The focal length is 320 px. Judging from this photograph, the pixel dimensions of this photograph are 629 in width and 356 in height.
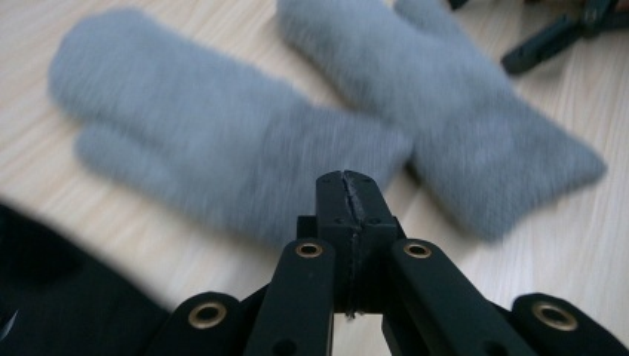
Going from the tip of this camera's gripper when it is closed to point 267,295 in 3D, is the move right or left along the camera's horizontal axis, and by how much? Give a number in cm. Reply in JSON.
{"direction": "left", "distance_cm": 1.8}

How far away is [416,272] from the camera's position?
0.213ft

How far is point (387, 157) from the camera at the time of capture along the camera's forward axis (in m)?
0.150

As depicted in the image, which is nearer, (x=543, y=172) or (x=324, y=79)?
(x=543, y=172)

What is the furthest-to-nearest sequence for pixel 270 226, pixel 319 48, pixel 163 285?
pixel 319 48, pixel 163 285, pixel 270 226

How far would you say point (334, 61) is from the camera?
0.193 metres

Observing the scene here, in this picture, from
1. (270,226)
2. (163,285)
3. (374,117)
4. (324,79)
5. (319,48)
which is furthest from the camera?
(324,79)

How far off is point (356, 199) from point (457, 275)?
0.114 ft

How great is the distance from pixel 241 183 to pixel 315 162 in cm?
3.6

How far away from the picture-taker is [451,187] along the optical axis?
0.152 metres

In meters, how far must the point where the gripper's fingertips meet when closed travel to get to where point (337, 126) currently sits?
0.054

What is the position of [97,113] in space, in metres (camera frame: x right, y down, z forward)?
(-0.119, -0.036, 0.175)

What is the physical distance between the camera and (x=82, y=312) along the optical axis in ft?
0.436

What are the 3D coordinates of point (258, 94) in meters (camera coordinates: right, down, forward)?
(-0.029, -0.044, 0.167)

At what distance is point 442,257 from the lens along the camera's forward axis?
70mm

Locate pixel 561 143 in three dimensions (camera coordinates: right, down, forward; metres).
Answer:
(0.115, -0.016, 0.149)

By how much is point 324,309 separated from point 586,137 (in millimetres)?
226

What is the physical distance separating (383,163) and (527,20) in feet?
0.701

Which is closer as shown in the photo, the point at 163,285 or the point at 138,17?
the point at 163,285

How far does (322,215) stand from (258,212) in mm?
65

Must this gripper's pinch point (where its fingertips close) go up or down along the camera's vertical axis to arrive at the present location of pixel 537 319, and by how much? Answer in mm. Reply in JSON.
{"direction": "down", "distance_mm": 17}

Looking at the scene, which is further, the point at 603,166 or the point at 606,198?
the point at 606,198

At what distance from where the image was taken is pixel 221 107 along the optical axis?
16.4 centimetres

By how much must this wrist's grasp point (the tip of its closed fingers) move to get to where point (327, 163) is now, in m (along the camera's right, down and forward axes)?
(-0.004, -0.014, 0.029)

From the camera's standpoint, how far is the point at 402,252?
72mm

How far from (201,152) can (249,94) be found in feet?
0.130

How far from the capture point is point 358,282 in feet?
0.264
